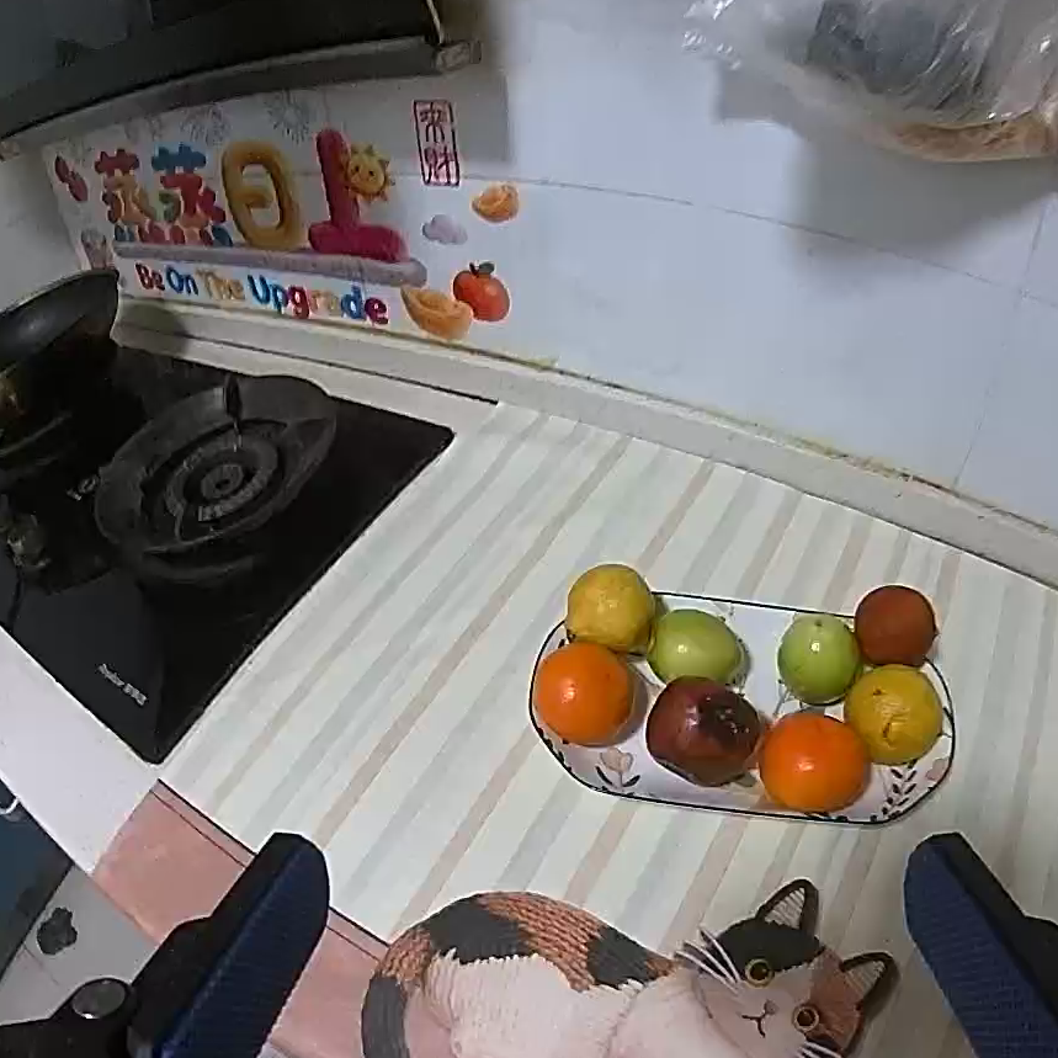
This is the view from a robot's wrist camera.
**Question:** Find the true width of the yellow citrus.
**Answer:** 5.5cm

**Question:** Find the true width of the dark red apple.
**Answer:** 6.4cm

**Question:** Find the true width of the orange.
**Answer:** 6.0cm

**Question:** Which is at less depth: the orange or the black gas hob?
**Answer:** The orange

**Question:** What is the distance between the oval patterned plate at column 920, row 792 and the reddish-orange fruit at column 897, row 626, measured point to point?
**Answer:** 10.5cm

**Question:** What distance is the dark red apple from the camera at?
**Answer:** 41.6cm

